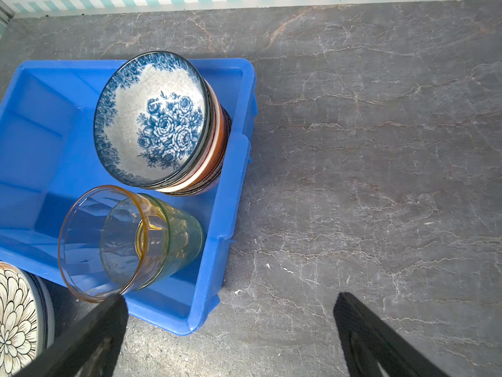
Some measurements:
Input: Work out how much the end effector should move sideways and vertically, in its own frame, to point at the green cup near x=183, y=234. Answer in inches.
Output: left: 1.8 in, down: 2.1 in
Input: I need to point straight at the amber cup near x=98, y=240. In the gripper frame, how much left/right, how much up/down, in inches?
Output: left: 4.7 in, down: 1.8 in
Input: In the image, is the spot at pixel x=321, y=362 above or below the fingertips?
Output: below
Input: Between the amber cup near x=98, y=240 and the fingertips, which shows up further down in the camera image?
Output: the fingertips
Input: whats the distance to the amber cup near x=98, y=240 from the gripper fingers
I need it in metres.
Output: ~0.160 m
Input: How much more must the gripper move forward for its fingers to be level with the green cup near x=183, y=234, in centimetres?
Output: ~11.3 cm
